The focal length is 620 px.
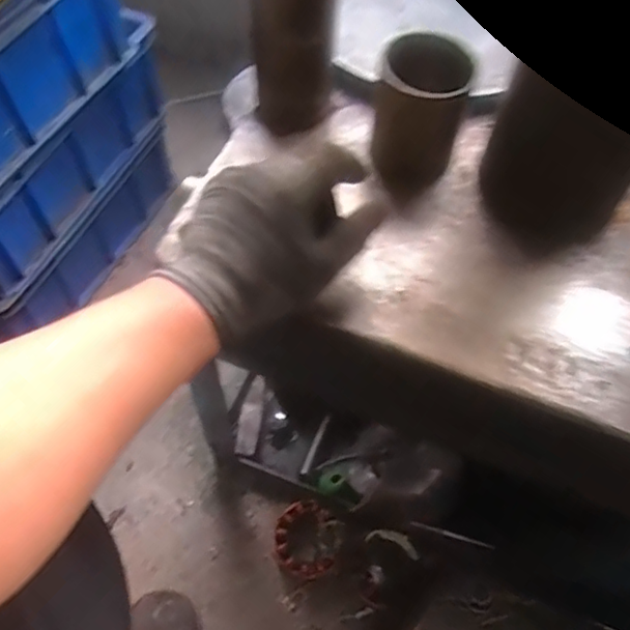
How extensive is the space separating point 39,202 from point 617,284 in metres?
0.660

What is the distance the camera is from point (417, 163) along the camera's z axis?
0.485 meters

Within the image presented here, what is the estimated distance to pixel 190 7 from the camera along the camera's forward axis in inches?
46.94

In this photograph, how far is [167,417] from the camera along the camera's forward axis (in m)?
0.851

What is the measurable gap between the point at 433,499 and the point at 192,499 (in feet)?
0.994

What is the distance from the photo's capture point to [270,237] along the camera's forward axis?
36.8cm

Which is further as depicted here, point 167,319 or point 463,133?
point 463,133

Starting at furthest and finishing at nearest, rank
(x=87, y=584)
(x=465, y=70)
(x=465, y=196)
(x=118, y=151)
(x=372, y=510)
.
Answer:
(x=118, y=151) > (x=372, y=510) > (x=465, y=196) > (x=465, y=70) > (x=87, y=584)

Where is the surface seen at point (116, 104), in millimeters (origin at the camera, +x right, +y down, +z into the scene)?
(-265, -281, 824)

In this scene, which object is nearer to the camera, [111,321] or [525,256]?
[111,321]

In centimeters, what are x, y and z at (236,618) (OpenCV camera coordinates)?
(-9.2, 35.8, 72.9)

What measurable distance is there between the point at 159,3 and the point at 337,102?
2.708ft

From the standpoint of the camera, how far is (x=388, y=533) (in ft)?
2.421

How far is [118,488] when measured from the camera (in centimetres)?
79.3

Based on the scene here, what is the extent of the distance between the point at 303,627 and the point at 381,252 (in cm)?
49.5

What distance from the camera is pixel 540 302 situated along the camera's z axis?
0.438 meters

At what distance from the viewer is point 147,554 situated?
75.5 cm

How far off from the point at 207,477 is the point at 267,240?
0.518 metres

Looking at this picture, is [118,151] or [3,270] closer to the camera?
[3,270]

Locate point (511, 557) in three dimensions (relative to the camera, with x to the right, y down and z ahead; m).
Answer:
(0.237, 0.294, 0.747)

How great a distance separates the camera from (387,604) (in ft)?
2.392

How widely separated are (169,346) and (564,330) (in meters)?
0.267

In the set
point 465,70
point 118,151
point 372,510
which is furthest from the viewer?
point 118,151
